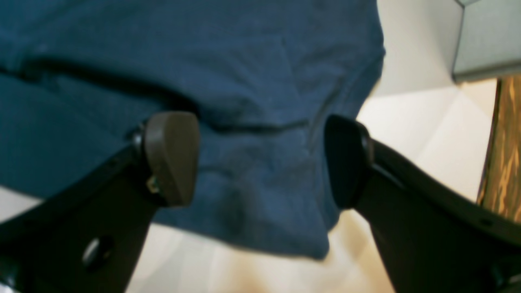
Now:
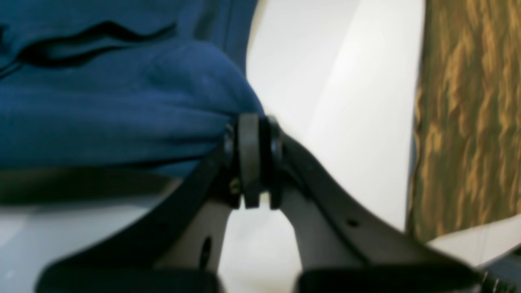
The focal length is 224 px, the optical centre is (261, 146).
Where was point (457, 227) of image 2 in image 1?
out of view
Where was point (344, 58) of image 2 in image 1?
[424, 153]
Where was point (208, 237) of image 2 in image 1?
on the gripper
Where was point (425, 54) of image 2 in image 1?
[485, 159]
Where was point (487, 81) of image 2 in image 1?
out of view
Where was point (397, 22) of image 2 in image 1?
[468, 131]
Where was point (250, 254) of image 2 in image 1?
out of view
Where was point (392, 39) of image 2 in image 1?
[462, 143]
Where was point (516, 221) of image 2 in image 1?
out of view
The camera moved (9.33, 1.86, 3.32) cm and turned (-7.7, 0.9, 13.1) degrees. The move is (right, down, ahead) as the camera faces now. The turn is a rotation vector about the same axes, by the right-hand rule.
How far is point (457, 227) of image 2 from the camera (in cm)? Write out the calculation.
Same point in image 1: out of view, so can't triangulate
Estimated depth ≈ 31.2 cm
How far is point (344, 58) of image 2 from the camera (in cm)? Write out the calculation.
Same point in image 1: (424, 153)
Lens distortion: small
With the camera's turn undone = (424, 153) rotated by (7.7, -0.9, -13.1) degrees = (415, 86)
Shift in x = 415 − 344 = 71 px
Pixels from centre = 415 − 261 = 154 px
Depth = (focal length × move right − pixels from centre × move ahead) ÷ shift = (224 × 9.33 − 154 × 3.32) ÷ 71 = (2089.92 − 511.28) ÷ 71 = 1578.64 ÷ 71 = 22.2 cm
